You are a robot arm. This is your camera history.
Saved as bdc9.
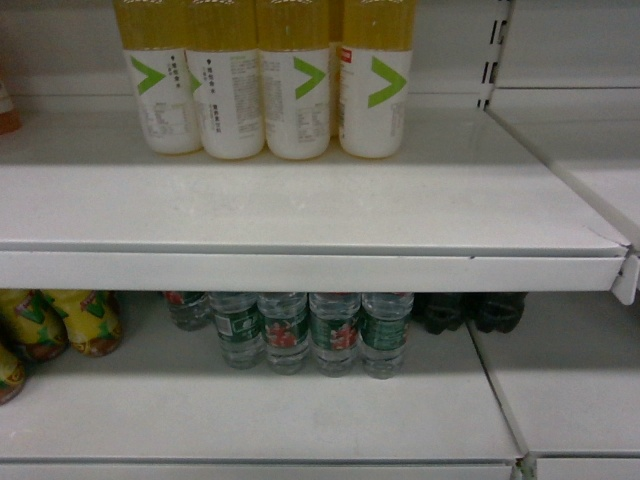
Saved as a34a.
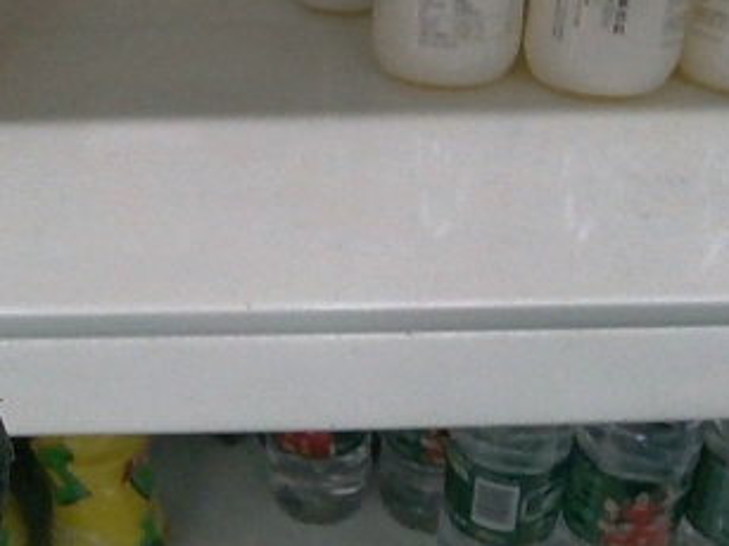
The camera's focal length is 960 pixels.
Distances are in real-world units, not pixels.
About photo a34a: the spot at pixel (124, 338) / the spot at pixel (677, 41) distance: 264 millimeters
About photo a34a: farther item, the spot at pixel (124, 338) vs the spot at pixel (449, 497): the spot at pixel (449, 497)
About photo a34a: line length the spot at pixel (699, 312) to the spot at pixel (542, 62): 163 millimeters
